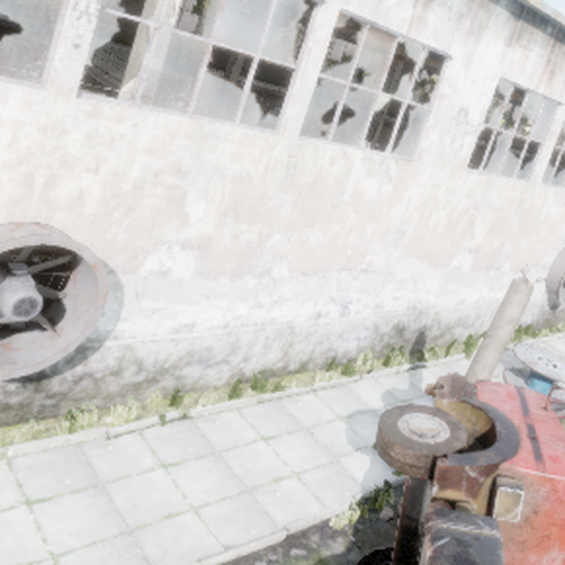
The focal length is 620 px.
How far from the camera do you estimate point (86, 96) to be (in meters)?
9.55

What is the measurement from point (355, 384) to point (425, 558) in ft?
28.7

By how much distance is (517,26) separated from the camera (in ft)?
45.9

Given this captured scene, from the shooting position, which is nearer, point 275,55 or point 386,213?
point 386,213

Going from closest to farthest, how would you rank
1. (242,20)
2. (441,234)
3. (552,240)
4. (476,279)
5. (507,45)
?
(507,45) → (441,234) → (476,279) → (552,240) → (242,20)

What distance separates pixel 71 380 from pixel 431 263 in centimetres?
894

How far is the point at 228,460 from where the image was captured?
11980 mm

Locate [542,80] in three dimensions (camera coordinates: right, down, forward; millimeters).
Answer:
(7186, -5550, 15668)

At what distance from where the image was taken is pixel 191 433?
40.8 feet

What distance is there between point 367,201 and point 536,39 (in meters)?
6.58

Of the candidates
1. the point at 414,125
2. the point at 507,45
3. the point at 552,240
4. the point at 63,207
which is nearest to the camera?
the point at 63,207

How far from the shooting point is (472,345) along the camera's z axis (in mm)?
19164

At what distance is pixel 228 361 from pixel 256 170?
13.6 ft

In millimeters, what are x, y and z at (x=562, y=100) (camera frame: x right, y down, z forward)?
(8243, -5329, 16692)

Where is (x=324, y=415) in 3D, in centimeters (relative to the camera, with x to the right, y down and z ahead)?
(101, 267, 1394)

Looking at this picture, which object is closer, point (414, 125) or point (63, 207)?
point (63, 207)

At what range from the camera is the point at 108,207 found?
1048cm

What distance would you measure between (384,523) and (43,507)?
517 cm

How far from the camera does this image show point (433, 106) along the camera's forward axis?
13.9m

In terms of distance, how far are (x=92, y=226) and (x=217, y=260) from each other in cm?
248

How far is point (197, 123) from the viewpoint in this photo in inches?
416

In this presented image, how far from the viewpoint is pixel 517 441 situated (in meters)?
8.59

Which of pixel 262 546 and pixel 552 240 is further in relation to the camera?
pixel 552 240
